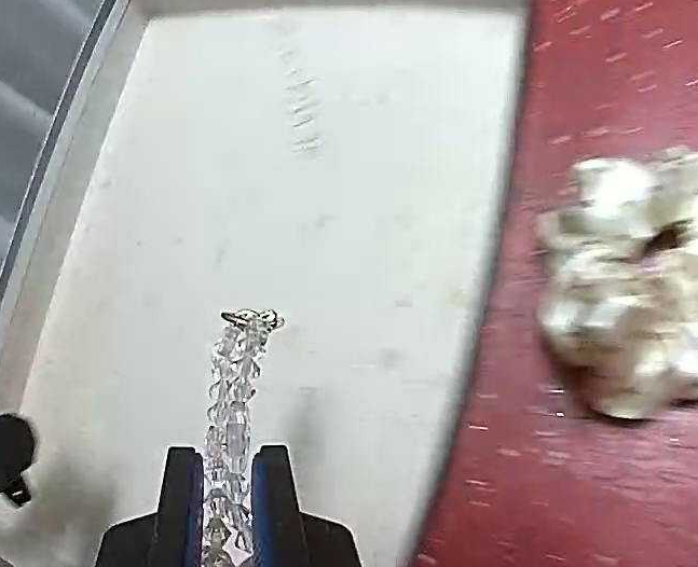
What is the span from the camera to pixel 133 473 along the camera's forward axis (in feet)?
0.825

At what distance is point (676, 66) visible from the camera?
0.226 meters

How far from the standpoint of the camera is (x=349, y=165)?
10.10 inches

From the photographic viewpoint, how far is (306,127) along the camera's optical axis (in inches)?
10.53

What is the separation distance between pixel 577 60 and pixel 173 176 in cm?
18.0

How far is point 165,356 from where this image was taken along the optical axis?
261mm

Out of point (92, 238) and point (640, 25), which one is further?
point (92, 238)

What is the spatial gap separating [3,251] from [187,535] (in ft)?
1.389

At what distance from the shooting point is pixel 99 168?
1.000ft

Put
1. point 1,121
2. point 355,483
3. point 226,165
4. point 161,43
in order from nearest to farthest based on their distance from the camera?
point 355,483 < point 226,165 < point 161,43 < point 1,121

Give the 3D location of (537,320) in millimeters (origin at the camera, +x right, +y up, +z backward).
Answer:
(65, -12, -221)

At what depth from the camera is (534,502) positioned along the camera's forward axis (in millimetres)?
204

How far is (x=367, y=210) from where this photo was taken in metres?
0.248

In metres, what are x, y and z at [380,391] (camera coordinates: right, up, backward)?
(0.011, -0.037, -0.228)

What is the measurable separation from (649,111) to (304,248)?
0.471ft

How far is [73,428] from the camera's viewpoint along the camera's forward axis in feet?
0.884

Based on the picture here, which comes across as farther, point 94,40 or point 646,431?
point 94,40

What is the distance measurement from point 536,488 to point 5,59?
42.6 cm

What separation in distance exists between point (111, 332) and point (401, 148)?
0.477 ft

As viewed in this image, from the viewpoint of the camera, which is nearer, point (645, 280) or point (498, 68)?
point (645, 280)

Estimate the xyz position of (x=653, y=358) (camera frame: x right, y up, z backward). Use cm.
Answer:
(9.7, -2.2, -19.3)

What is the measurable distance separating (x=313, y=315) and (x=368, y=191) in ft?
0.168

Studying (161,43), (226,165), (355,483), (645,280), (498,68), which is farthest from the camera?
(161,43)
